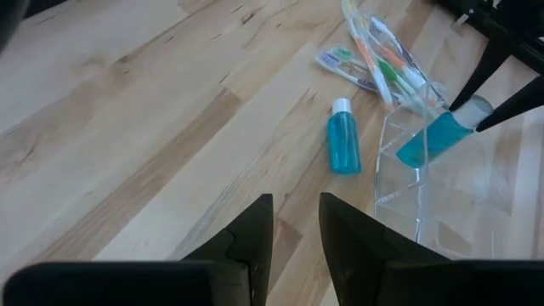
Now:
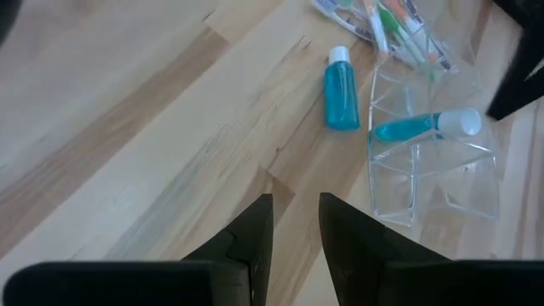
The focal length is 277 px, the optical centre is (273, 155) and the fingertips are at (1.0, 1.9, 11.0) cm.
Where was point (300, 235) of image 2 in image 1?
[308, 277]
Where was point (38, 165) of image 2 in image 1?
[86, 215]
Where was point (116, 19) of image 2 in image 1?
[149, 89]
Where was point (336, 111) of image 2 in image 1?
[339, 158]
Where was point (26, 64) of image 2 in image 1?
[80, 130]
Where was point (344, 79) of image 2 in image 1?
[346, 128]
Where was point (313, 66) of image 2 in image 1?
[318, 116]
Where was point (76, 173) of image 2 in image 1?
[115, 222]
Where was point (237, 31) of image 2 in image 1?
[250, 89]
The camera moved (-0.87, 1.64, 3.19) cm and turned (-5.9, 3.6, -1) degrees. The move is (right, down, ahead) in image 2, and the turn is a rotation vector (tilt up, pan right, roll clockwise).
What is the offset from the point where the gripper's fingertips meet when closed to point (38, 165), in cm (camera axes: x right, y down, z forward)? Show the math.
Same point in image 1: (86, 215)
Lens distortion: small
Corrected for the turn = (86, 215) rotated by (5.9, -3.6, 1) degrees = (62, 184)
Shift in x = 62 - 38 = 24 px
Pixels from centre = 62 - 273 = -211 px
Depth = (focal length · move right - pixels from centre · move ahead) / shift = (277 · (-0.87) - (-211) · 3.19) / 24 = (-240.99 - (-673.09)) / 24 = 432.1 / 24 = 18.0 cm
Right of the camera ≈ -15.5 cm
Down from the camera ≈ 0.6 cm
Offset = (right, down, depth) - fingertips = (-15.5, 0.6, 18.0) - (1.0, 1.9, 11.0) = (-16.5, -1.3, 7.0) cm
Between the fingers? no
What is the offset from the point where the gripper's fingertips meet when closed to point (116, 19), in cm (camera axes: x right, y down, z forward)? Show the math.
Same point in image 1: (149, 89)
Lens distortion: small
Corrected for the turn = (149, 89) rotated by (5.9, -3.6, 1) degrees = (125, 53)
Shift in y = 53 - 19 = 34 px
Pixels from centre = 53 - 155 = -102 px
Depth = (focal length · move down - pixels from centre · move ahead) / shift = (277 · 1.64 - (-102) · 3.19) / 34 = (454.28 - (-325.38)) / 34 = 779.66 / 34 = 22.9 cm
Right of the camera ≈ -13.2 cm
Down from the camera ≈ -11.4 cm
Offset = (right, down, depth) - fingertips = (-13.2, -11.4, 22.9) - (1.0, 1.9, 11.0) = (-14.2, -13.3, 11.9) cm
Between the fingers? no
